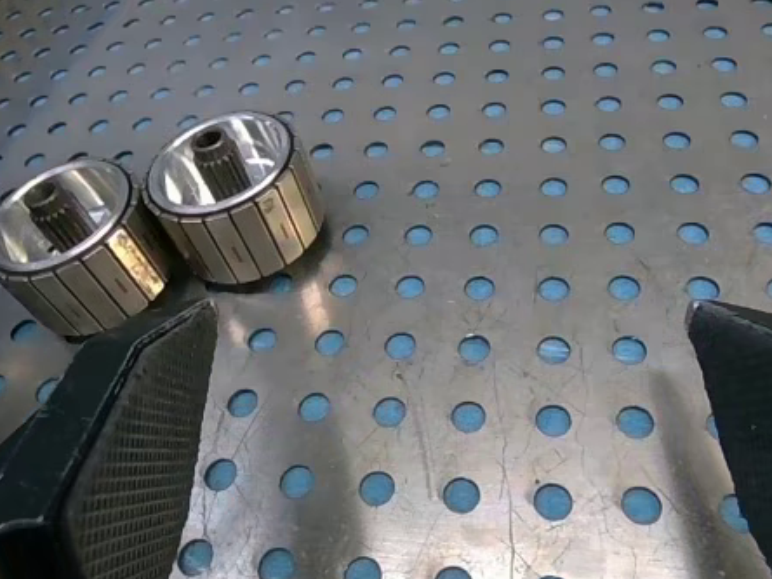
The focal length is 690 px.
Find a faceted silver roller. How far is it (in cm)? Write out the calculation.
Pixel: (247, 233)
Edges: (199, 126), (272, 272)
Size in the image = √((272 - 199)² + (272 - 126)²) = 163 px
Real size ≈ 3.8 cm
Distance from the camera = focal length × real size / size in the image = 690 × 3.8 / 163 = 16.1 cm
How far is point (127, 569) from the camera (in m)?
0.068
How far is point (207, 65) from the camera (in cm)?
22.4
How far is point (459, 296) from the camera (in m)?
0.148
